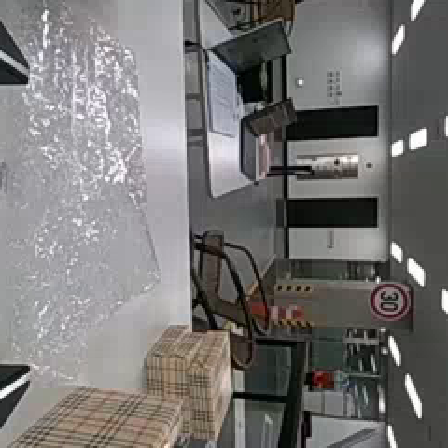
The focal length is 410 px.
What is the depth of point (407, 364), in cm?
757.8
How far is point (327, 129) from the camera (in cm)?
905.6
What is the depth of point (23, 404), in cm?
31.3
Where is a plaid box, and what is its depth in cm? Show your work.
Location: (99, 419)
Opposite edges: (42, 418), (180, 418)
Apparent size = 180 − 42 = 138 px
Actual size ≈ 11.3 cm
Distance from the camera = focal length × actual size ÷ apparent size = 410 × 11.3 ÷ 138 = 33.6 cm
